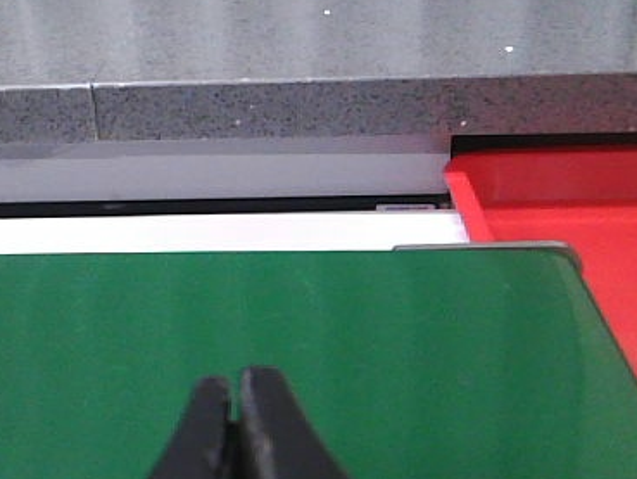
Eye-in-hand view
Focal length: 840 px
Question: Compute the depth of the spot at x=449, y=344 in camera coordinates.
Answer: 0.318 metres

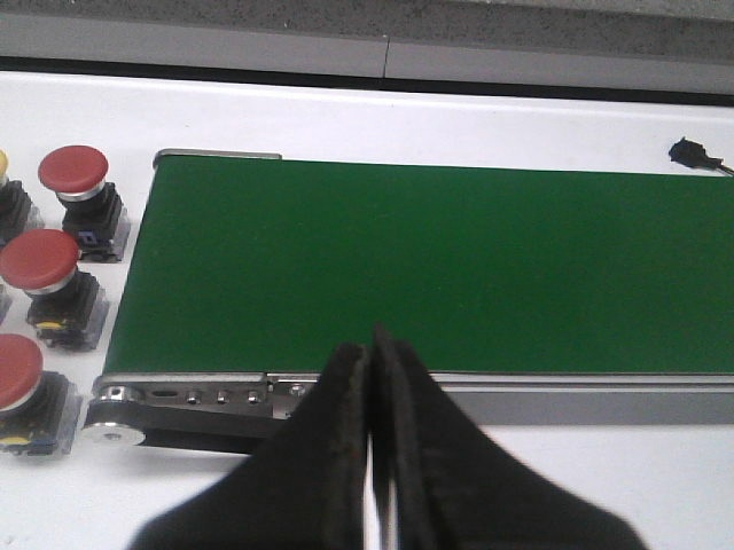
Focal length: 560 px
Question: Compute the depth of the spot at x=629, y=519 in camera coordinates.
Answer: 0.322 metres

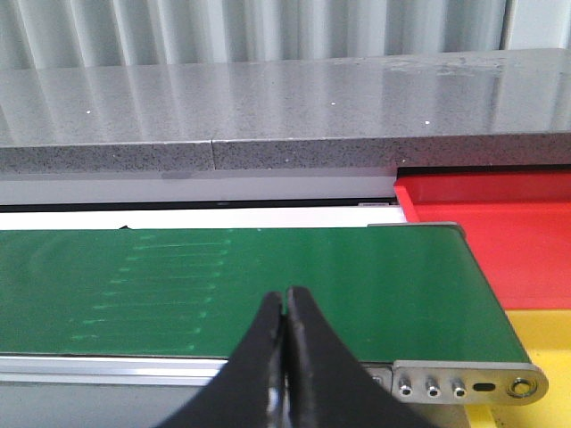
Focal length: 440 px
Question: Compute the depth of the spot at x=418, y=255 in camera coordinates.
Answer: 0.332 metres

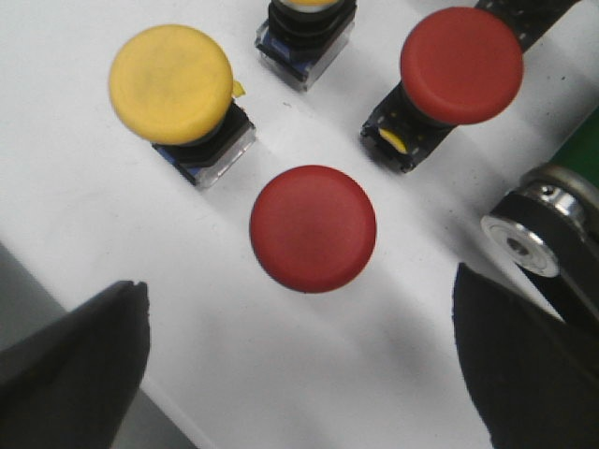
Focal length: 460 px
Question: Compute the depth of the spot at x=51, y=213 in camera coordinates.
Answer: 0.211 metres

